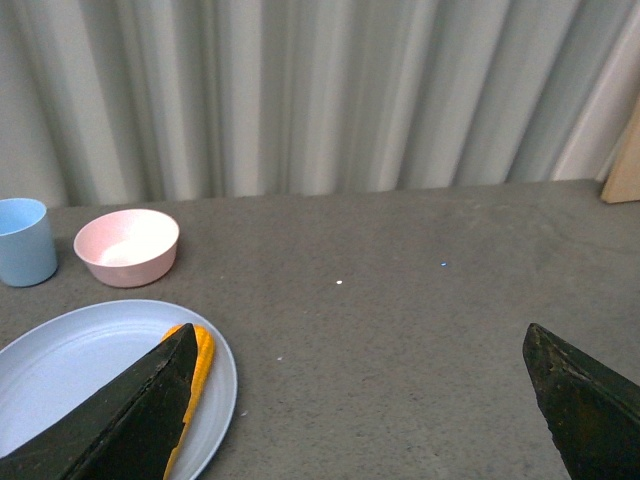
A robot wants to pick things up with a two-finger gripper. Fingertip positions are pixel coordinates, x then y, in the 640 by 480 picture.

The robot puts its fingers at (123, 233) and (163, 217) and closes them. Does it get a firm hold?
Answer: No

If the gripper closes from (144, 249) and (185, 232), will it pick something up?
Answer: Yes

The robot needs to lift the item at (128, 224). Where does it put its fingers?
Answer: [[140, 249], [183, 228]]

